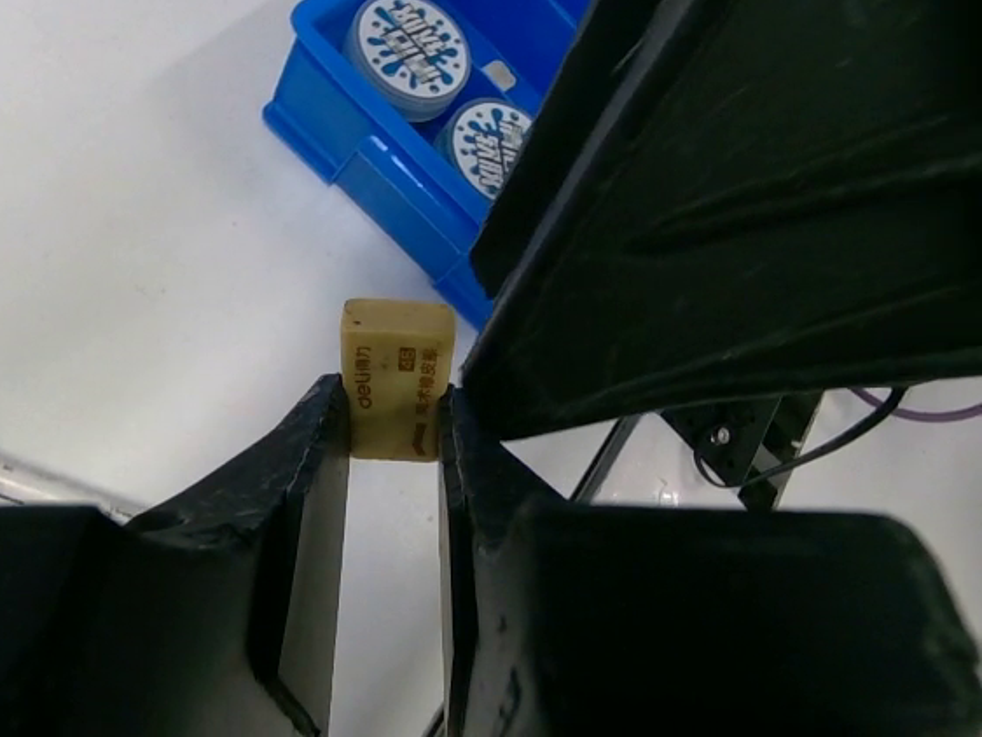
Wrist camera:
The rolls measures 6.4cm across.
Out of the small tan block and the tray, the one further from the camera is the tray.
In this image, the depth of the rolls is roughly 33.9cm.
